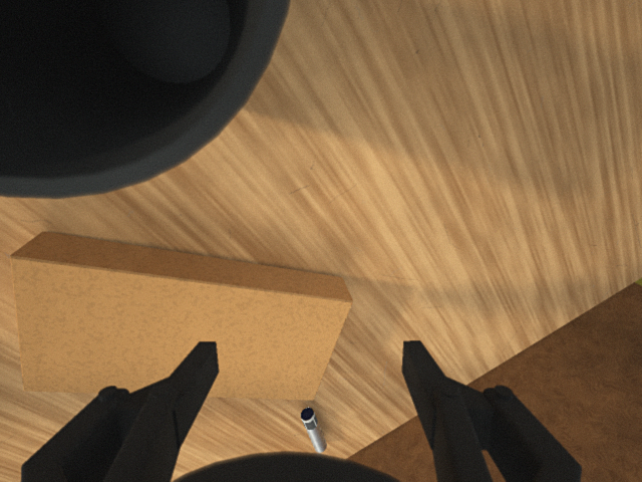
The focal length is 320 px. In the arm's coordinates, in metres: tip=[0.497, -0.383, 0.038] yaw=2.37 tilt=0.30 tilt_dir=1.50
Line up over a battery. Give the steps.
Battery: at (313, 429)
Spot straight below the gripper: (290, 263)
Error right in the picture ≈ 0.009 m
Error up in the picture ≈ -0.138 m
Picture right, in the arm's axes = (cos(yaw), sin(yaw)) = (cos(2.37), sin(2.37)) = (-0.717, 0.697)
Picture up, in the arm's axes = (-sin(yaw), cos(yaw)) = (-0.697, -0.717)
Move = error right * picture right + error up * picture up = 0.009 * (-0.717, 0.697) + (-0.138) * (-0.697, -0.717) = (0.090, 0.105) m
Target = tip + move = (0.497, -0.383) + (0.090, 0.105) = (0.587, -0.278) m
Distance to move = sqrt(0.090^2 + 0.105^2) = 0.138 m
Lined up to begin with (within 0.02 m)? 0.138 >= 0.02, so no
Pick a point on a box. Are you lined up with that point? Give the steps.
Box: at (163, 312)
Spot straight below the gripper: (290, 263)
Error right in the picture ≈ -0.064 m
Error up in the picture ≈ -0.005 m
Picture right, in the arm's axes = (cos(yaw), sin(yaw)) = (cos(2.37), sin(2.37)) = (-0.717, 0.697)
Picture up, in the arm's axes = (-sin(yaw), cos(yaw)) = (-0.697, -0.717)
Move = error right * picture right + error up * picture up = -0.064 * (-0.717, 0.697) + (-0.005) * (-0.697, -0.717) = (0.049, -0.041) m
Target = tip + move = (0.497, -0.383) + (0.049, -0.041) = (0.546, -0.424) m
Distance to move = sqrt(0.049^2 + (-0.041)^2) = 0.064 m
Lined up (within 0.02 m)? 0.064 >= 0.02, so no
